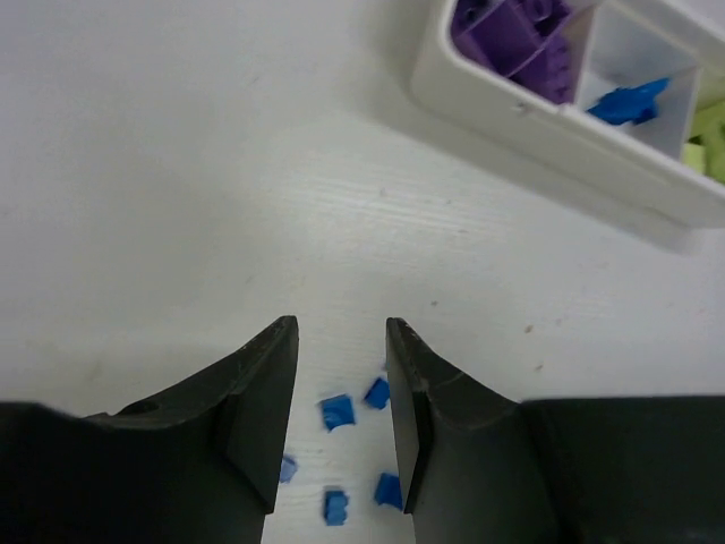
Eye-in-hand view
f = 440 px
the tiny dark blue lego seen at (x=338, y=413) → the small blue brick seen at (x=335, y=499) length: 0.05m
